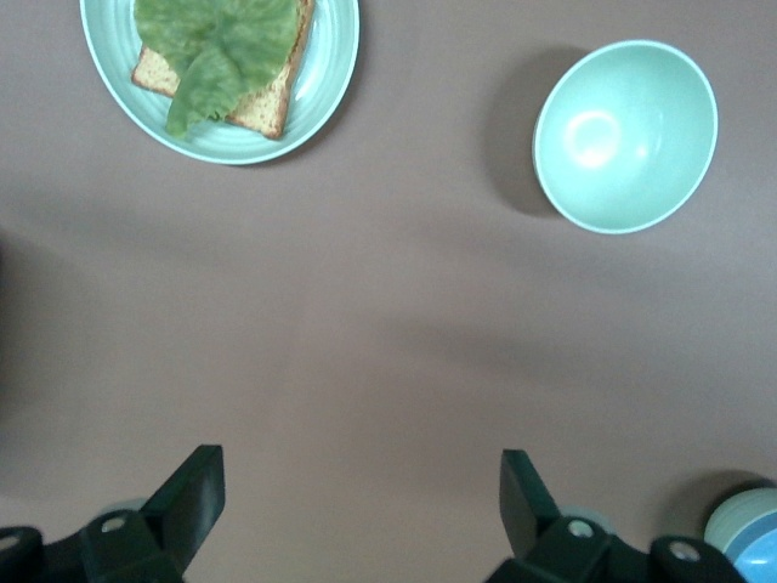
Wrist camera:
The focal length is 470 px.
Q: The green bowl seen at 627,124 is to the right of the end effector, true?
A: yes
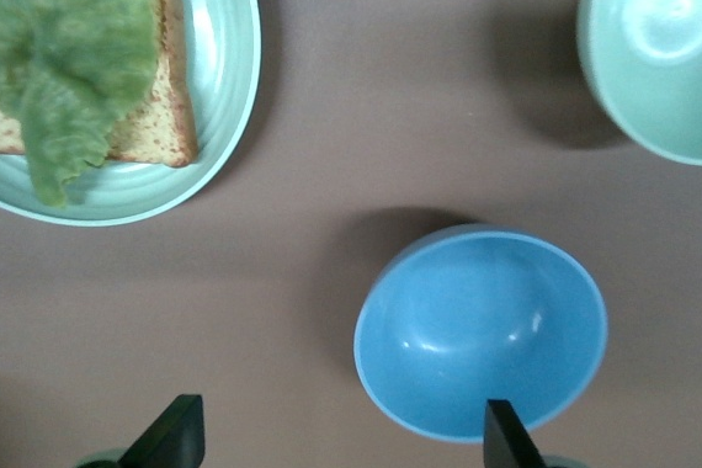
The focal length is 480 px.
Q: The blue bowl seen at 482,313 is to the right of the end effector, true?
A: yes
